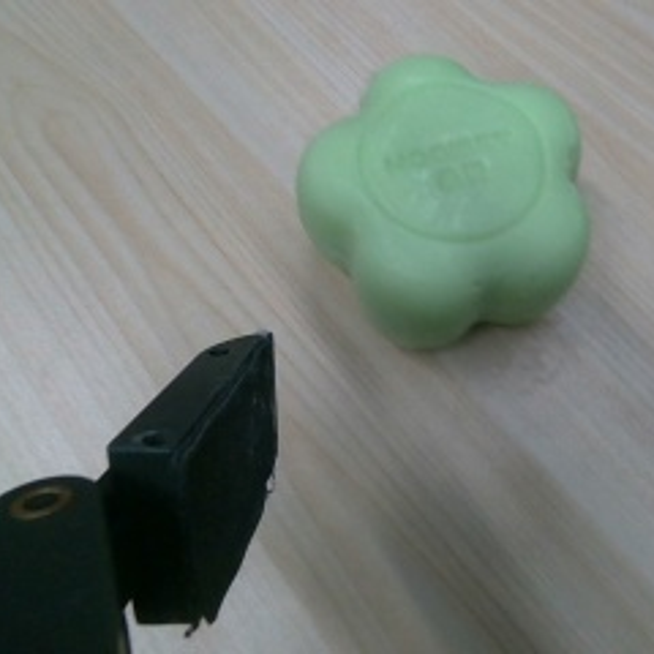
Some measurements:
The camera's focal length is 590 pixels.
What's the z-distance of the green soap from the camera?

Relative to the camera, the green soap sits at a depth of 119 mm.

How wide does the green soap measure?

The green soap measures 63 mm across.

